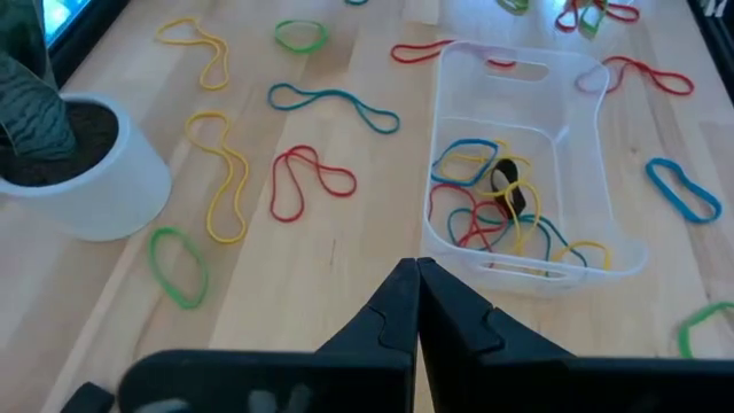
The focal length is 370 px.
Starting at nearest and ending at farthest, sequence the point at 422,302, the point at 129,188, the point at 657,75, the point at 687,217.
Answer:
the point at 422,302, the point at 129,188, the point at 687,217, the point at 657,75

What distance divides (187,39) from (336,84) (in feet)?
0.617

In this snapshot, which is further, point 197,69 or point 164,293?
point 197,69

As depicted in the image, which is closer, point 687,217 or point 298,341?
point 298,341

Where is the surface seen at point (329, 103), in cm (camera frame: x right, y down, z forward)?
(-4.2, -11.0, 38.2)

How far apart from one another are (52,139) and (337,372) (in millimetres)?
294

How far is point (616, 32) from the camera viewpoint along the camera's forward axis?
45.5cm

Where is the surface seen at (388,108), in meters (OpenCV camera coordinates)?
(0.018, -0.105, 0.381)

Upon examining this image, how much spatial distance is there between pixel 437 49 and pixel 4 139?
390 millimetres

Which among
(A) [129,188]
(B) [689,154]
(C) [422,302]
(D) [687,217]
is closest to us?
(C) [422,302]

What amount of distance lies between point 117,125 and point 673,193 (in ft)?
1.559

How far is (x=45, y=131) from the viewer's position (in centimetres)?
22.8

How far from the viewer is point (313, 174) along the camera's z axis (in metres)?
0.339

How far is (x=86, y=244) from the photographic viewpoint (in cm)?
29.8

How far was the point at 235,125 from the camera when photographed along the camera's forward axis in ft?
1.194

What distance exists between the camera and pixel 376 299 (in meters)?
0.077

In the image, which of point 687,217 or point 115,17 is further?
point 115,17

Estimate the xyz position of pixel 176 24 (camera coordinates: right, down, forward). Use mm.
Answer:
(-231, -221, 436)

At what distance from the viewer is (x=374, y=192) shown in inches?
13.05

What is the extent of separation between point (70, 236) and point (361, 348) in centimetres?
34.5

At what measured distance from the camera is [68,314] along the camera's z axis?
0.890 ft

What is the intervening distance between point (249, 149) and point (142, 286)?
147 mm

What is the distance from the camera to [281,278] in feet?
0.954
